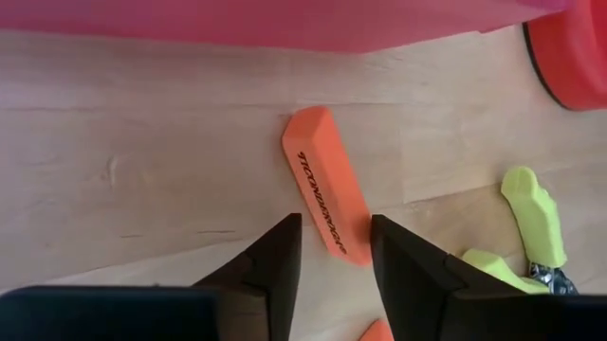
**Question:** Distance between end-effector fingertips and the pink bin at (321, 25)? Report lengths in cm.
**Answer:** Looks like 6.6 cm.

